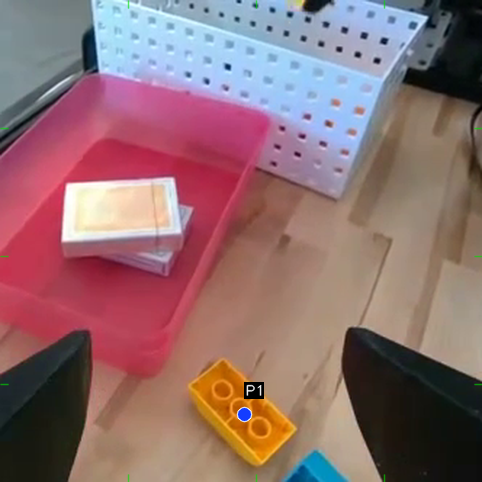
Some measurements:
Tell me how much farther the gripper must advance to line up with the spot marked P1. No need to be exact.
About 15cm

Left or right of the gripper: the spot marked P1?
Right

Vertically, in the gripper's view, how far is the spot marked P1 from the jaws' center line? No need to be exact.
Down 13cm

